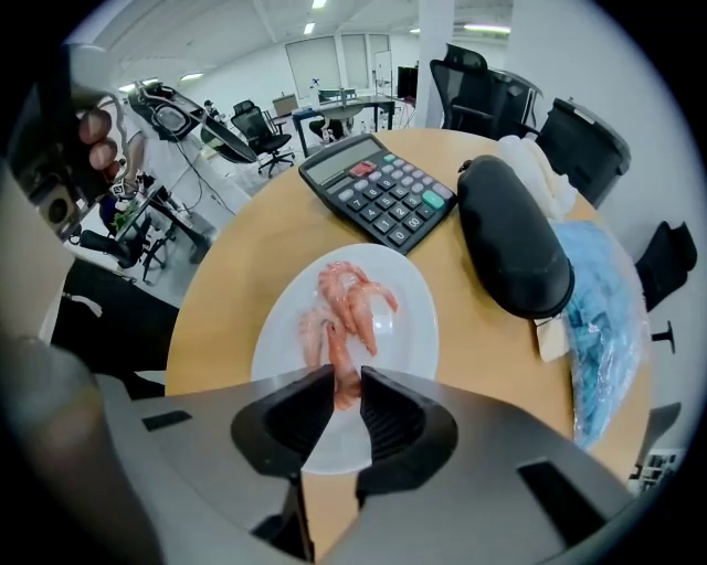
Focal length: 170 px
the white plate at [405, 351] vs the spot at [422, 263] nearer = white plate at [405, 351]
the spot at [228, 169] camera range (cm) = 218.5
distance camera to the spot at [288, 193] (cm) = 20.8
depth of the spot at [302, 318] (cm) = 12.5
less depth (the spot at [433, 265] vs the spot at [394, 312]) = spot at [394, 312]
